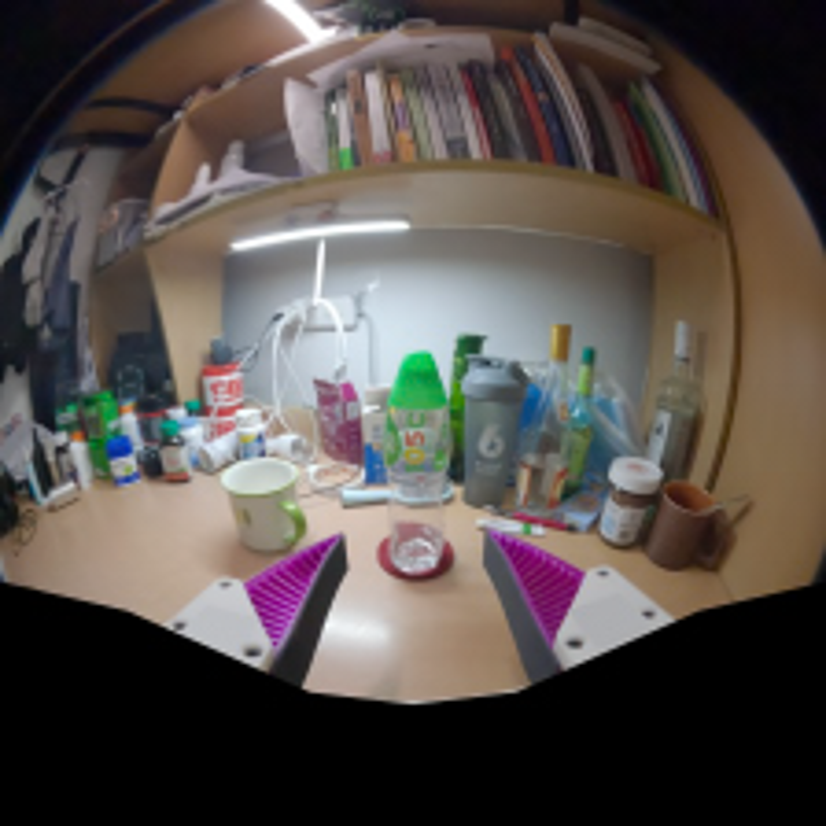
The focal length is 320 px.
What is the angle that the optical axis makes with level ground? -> 16 deg
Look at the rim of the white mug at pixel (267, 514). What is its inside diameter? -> 0.092 m
